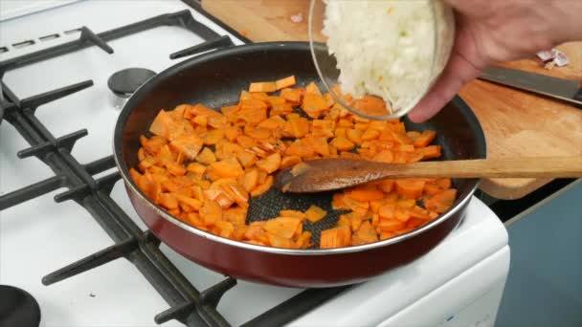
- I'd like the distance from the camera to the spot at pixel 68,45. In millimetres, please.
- The spot at pixel 68,45 sits about 958 mm away.
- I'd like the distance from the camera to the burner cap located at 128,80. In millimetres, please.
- The burner cap located at 128,80 sits about 900 mm away.
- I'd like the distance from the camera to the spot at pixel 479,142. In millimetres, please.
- The spot at pixel 479,142 sits about 768 mm away.
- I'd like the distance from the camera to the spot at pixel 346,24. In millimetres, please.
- The spot at pixel 346,24 sits about 698 mm away.
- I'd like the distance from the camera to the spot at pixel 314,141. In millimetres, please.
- The spot at pixel 314,141 sits about 832 mm away.
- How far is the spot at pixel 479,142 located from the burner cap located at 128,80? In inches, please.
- approx 13 in
